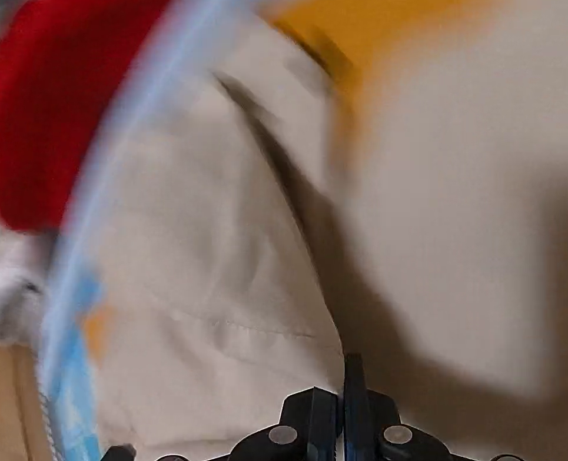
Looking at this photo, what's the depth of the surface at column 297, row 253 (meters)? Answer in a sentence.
The z-distance from the camera to the surface at column 297, row 253 is 0.174 m.
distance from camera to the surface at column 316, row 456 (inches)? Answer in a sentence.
Relative to the camera, the surface at column 316, row 456 sits at a depth of 2.9 in.
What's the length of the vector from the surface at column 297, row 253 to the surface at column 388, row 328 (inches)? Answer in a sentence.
The distance of the surface at column 297, row 253 from the surface at column 388, row 328 is about 2.2 in.
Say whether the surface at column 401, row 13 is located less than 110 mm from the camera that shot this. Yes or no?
No
